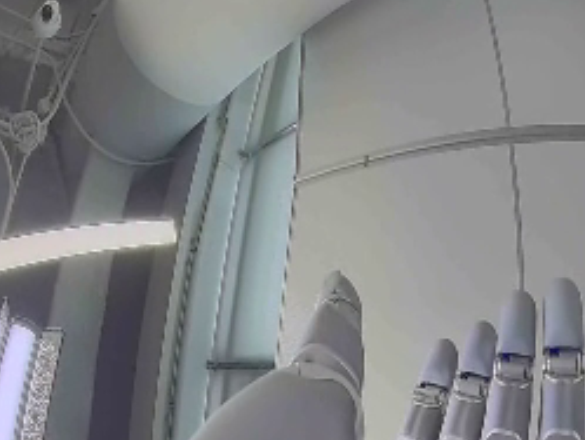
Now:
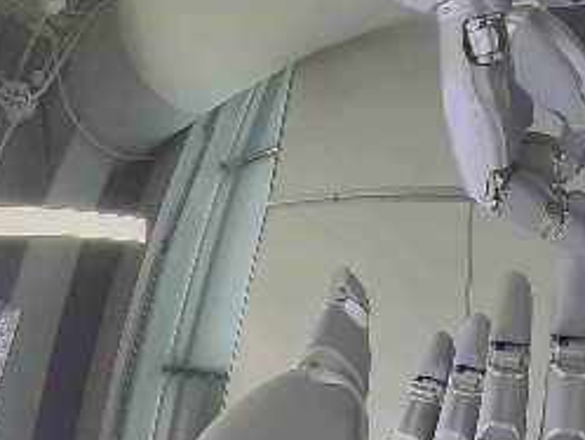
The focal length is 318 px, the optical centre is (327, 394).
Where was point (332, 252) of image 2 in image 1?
[366, 220]
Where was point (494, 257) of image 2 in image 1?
[541, 198]
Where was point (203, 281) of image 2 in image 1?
[237, 271]
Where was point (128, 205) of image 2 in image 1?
[153, 209]
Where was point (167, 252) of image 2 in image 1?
[198, 250]
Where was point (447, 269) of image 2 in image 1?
[494, 217]
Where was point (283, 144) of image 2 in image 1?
[303, 118]
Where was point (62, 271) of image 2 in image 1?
[96, 286]
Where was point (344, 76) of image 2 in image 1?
[356, 37]
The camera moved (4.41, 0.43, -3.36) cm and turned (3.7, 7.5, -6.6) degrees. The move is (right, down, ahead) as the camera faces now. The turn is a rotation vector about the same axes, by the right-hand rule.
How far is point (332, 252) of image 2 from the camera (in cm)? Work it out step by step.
In image 1: (366, 220)
Lens distortion: too large to triangulate
Estimated depth ≈ 110.3 cm
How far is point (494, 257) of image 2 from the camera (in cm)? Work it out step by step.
In image 1: (541, 198)
Lens distortion: too large to triangulate
Estimated depth ≈ 85.1 cm
